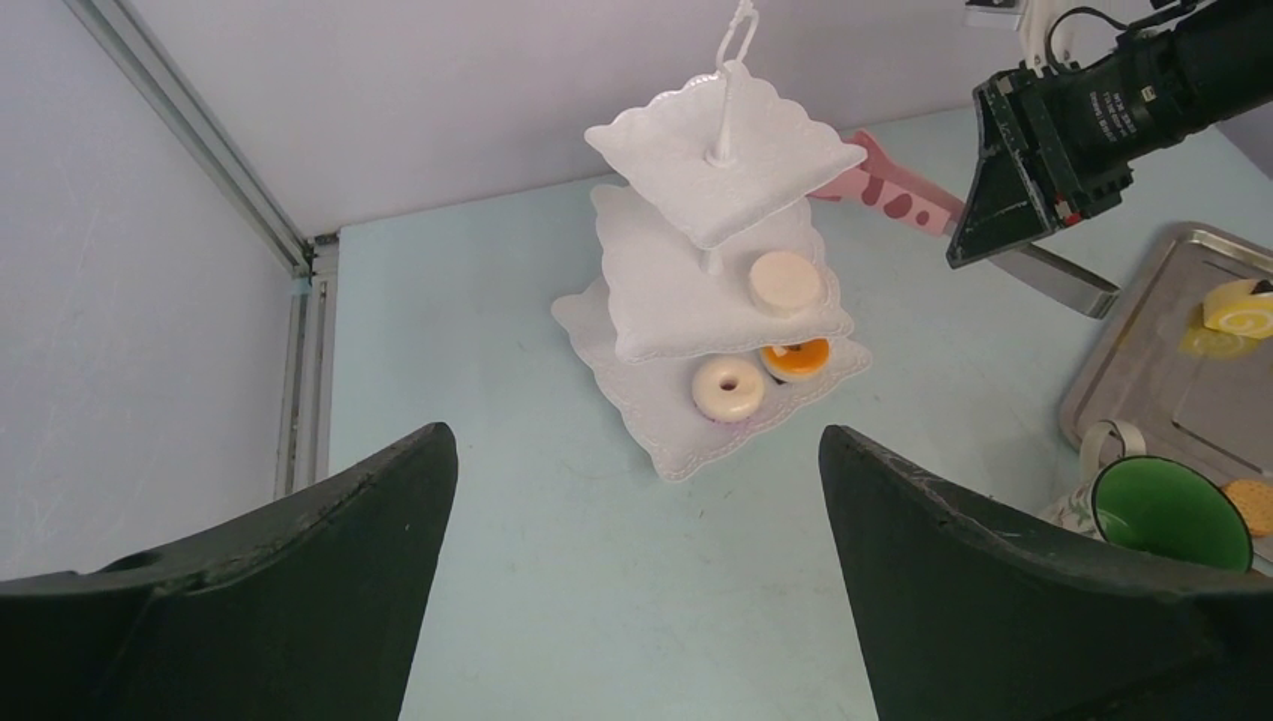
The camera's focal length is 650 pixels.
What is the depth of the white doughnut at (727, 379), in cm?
61.3
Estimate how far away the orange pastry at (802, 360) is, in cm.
64.0
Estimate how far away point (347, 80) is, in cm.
64.9
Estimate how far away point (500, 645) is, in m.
0.543
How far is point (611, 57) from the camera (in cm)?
69.1
